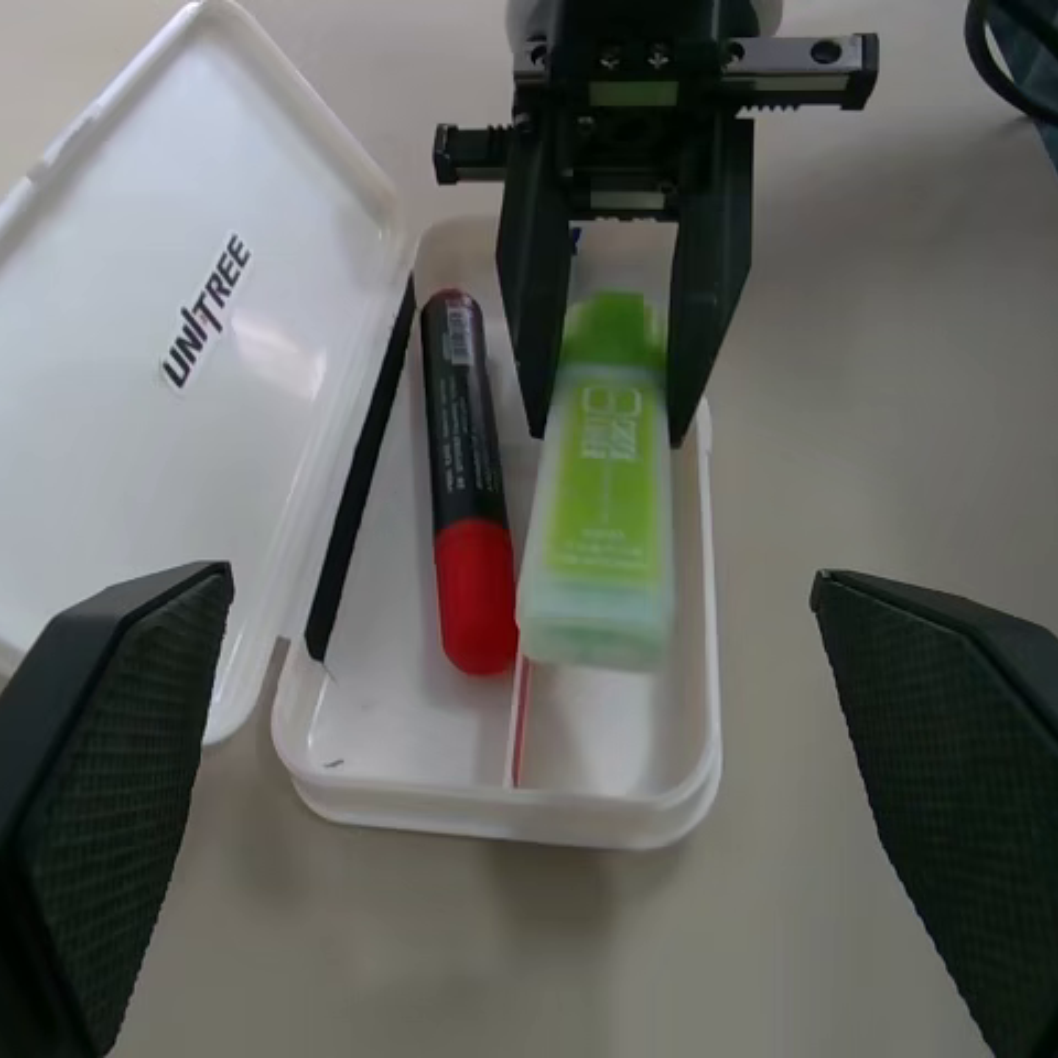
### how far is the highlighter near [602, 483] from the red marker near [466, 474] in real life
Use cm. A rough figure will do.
Around 5 cm, point to point.

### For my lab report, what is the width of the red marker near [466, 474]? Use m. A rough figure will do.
Probably around 0.02 m.

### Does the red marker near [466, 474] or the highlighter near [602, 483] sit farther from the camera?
Probably the red marker.

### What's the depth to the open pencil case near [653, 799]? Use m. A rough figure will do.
0.17 m from the camera.

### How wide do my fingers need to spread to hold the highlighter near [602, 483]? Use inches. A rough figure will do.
Approximately 1 in.

